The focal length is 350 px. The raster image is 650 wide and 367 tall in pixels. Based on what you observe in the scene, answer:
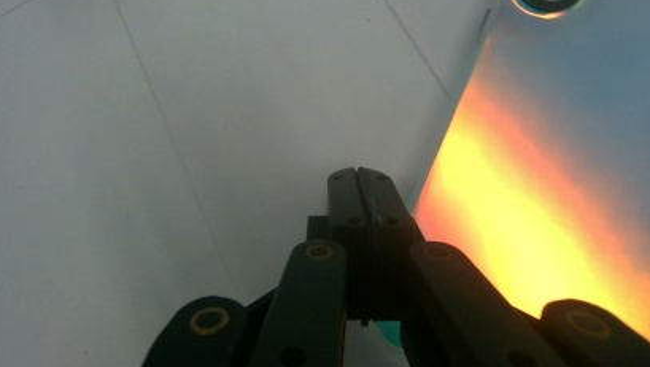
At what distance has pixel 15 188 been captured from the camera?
130mm

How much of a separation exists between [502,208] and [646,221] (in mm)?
39

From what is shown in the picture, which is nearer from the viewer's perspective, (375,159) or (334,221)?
(334,221)

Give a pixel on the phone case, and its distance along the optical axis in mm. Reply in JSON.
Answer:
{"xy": [561, 134], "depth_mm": 107}

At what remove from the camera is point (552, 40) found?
113 millimetres

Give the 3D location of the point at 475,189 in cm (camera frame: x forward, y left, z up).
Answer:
(10.8, -4.7, -0.2)

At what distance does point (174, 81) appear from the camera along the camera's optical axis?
12.9 centimetres

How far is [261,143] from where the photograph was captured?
12.0 cm

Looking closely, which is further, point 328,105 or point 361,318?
point 328,105

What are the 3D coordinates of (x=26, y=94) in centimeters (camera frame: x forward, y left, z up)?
(13.6, 11.9, 3.5)

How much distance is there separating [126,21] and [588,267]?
0.601 feet

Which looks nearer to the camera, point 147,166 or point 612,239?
point 612,239

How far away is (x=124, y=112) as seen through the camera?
0.129m

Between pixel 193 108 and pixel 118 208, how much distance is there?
0.044 m

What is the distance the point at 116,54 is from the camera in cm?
13.4

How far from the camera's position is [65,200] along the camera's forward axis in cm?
12.6

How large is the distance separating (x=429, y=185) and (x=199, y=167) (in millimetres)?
78

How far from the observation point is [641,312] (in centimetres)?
9.6
